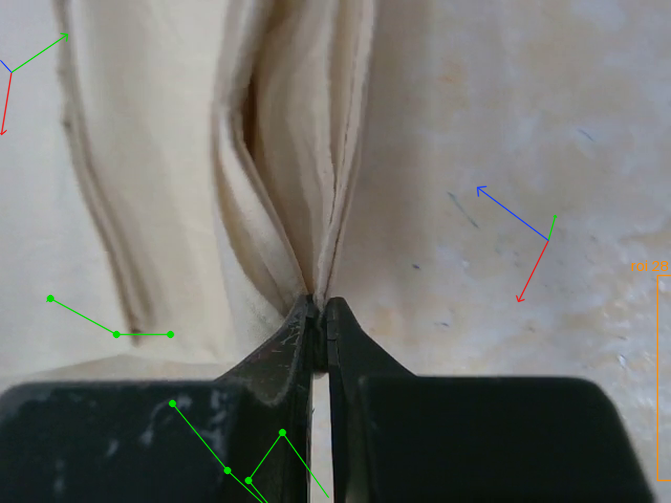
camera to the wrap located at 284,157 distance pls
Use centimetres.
20.7
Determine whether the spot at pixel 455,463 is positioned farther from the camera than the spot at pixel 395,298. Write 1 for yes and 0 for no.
0
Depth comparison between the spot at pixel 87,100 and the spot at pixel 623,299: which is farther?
spot at pixel 87,100
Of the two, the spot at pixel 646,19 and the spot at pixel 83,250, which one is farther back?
spot at pixel 83,250
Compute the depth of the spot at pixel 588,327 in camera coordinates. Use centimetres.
19.8
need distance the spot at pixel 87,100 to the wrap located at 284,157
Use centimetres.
13.3
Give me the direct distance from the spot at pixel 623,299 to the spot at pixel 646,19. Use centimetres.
12.9
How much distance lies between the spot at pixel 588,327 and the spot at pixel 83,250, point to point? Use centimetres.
27.5
